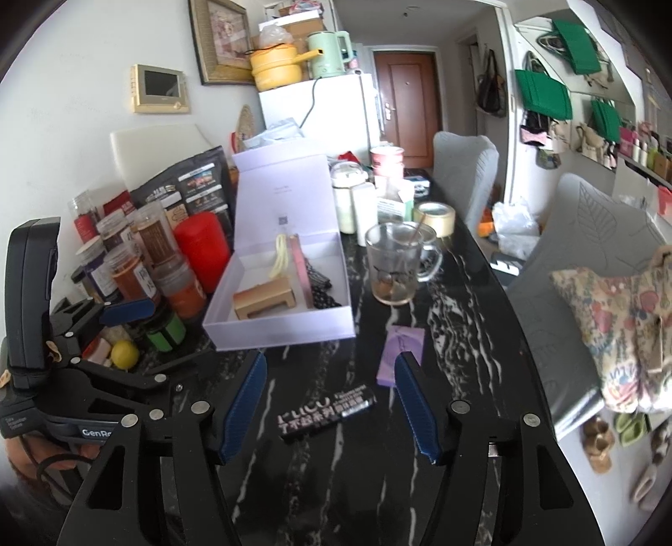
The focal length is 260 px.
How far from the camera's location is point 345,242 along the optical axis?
586 millimetres

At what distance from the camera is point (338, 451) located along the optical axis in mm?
243

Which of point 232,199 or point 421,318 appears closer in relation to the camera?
point 421,318

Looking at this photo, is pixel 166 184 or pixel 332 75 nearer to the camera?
pixel 166 184

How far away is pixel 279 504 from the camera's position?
197 mm

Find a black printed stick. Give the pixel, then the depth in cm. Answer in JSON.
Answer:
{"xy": [326, 412], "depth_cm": 26.5}

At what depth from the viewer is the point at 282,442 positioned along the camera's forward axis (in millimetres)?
258

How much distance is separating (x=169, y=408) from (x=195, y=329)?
0.372 m

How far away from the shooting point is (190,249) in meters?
0.432

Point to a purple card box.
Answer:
(399, 349)

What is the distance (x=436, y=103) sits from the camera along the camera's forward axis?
2892 millimetres

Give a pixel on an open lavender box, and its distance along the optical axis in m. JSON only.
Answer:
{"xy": [277, 330], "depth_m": 0.356}

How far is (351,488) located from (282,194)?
54.8 centimetres

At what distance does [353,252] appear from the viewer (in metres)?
0.549

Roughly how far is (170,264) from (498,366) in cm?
53.9

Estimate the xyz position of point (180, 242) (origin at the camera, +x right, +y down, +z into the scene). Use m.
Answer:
(-0.283, -0.083, 0.424)

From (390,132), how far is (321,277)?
3806 millimetres

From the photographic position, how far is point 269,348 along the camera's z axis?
0.375 m

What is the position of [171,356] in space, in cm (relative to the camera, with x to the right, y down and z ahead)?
(-28.0, 12.3, 38.2)

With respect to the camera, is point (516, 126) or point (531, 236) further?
point (531, 236)
